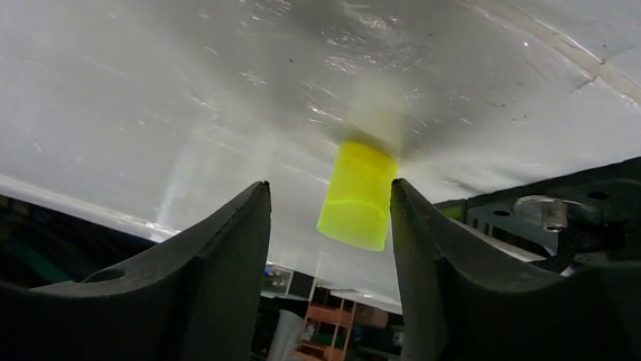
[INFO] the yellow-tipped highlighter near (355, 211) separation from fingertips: 0.5 in
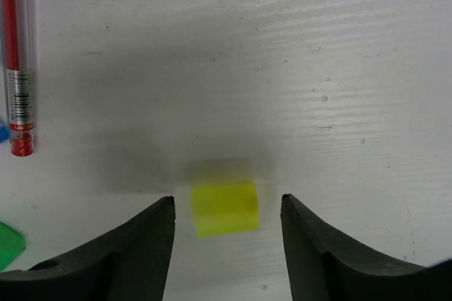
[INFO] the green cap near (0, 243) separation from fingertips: 4.4 in
